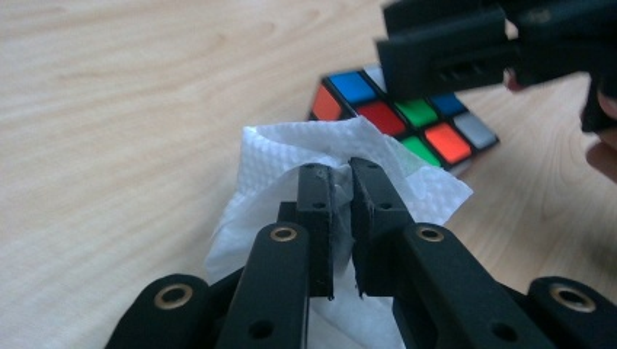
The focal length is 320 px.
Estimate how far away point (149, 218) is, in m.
0.131
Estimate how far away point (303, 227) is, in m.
0.066
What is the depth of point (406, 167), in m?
0.103
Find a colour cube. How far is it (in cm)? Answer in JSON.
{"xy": [431, 122], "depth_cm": 14.2}
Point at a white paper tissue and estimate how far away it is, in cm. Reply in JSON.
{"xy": [352, 323], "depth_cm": 8.4}
